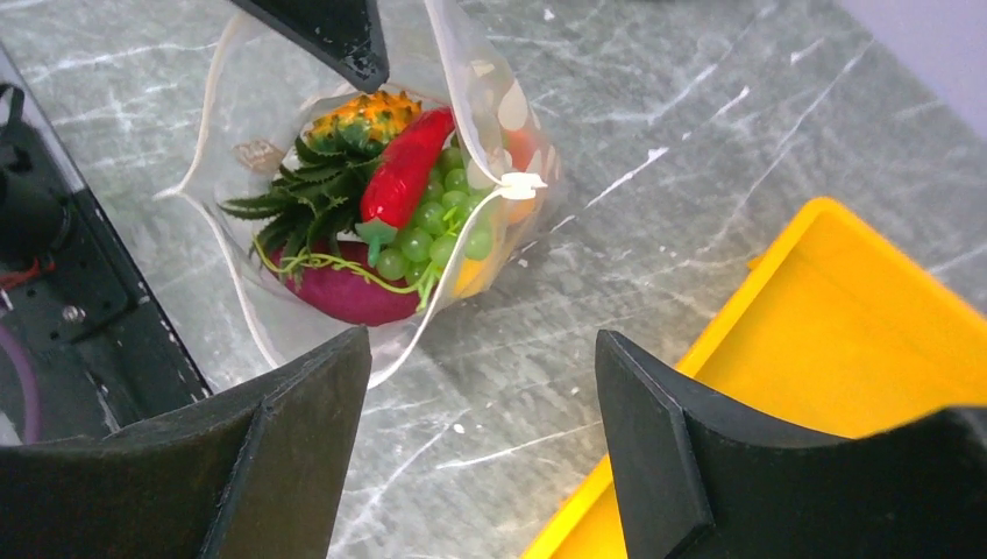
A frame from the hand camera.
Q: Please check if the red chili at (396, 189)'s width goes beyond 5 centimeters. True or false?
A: False.
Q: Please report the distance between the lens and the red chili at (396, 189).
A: 0.273 meters.
